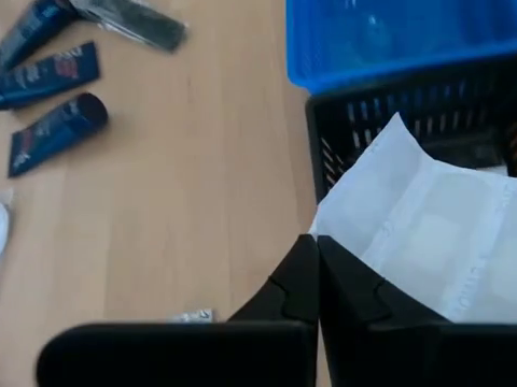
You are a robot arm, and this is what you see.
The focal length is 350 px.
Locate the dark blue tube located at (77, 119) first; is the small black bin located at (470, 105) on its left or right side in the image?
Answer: right
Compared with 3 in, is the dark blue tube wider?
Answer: no
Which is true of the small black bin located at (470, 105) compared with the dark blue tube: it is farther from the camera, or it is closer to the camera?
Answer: closer
